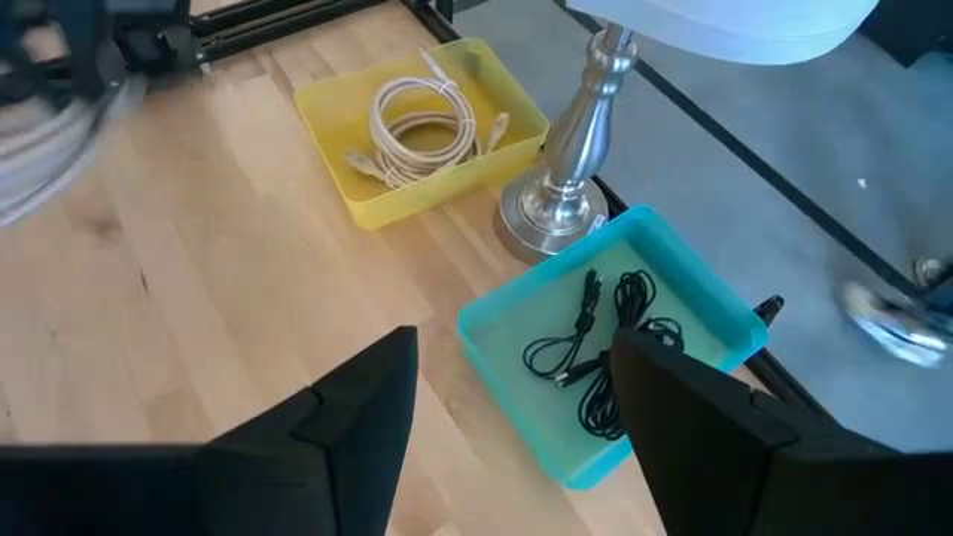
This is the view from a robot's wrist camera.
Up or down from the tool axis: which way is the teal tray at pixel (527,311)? Down
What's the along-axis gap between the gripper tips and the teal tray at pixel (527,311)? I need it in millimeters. 376 millimeters
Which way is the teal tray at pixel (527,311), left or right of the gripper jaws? Right
